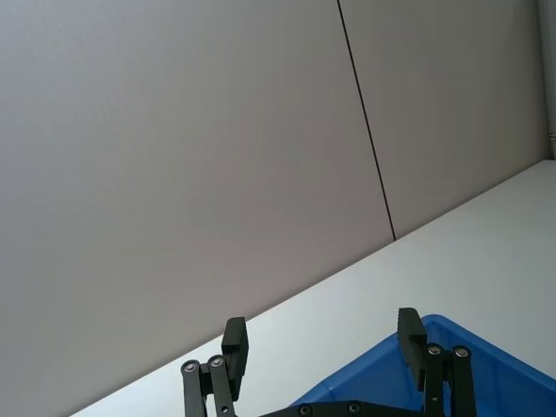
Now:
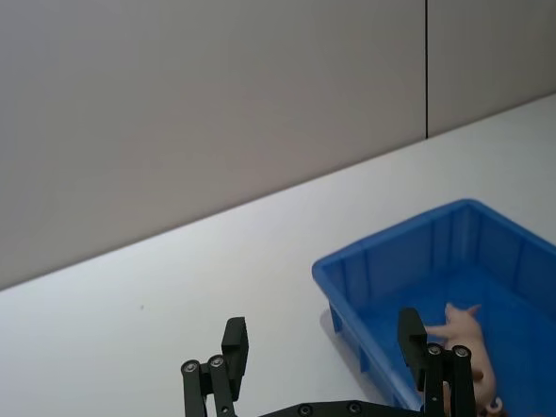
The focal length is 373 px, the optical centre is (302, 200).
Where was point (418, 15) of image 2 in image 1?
[362, 132]
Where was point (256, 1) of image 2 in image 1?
[206, 145]
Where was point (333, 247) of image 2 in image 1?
[308, 381]
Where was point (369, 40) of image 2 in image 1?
[320, 160]
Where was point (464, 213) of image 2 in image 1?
[430, 332]
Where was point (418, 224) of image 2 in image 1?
[384, 353]
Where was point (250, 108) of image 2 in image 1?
[211, 241]
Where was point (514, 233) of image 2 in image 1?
[482, 352]
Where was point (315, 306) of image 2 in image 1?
out of view
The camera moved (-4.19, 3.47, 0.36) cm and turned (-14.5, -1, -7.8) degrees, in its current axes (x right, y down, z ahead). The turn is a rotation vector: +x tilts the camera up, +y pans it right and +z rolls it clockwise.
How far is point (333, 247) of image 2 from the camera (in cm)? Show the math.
Match in image 1: (308, 381)
Lens distortion: small
Without the rotation = (308, 381) rotated by (14.5, 1, 7.8) degrees = (297, 275)
Parallax in x = 297 − 333 = -36 px
Pixels from centre = 297 − 302 = -5 px
Depth = (focal length × move right − pixels from centre × move ahead) / parallax = (373 × (-4.19) − (-5) × 0.36) / (-36) = (-1562.87 − (-1.8)) / (-36) = -1561.07 / (-36) = 43.4 cm
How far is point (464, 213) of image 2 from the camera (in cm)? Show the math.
Match in image 1: (430, 332)
Lens distortion: small
Without the rotation = (430, 332) rotated by (14.5, 1, 7.8) degrees = (418, 249)
Parallax in x = 418 − 464 = -46 px
Pixels from centre = 418 − 302 = 116 px
Depth = (focal length × move right − pixels from centre × move ahead) / parallax = (373 × (-4.19) − 116 × 0.36) / (-46) = (-1562.87 − 41.76) / (-46) = -1604.63 / (-46) = 34.9 cm
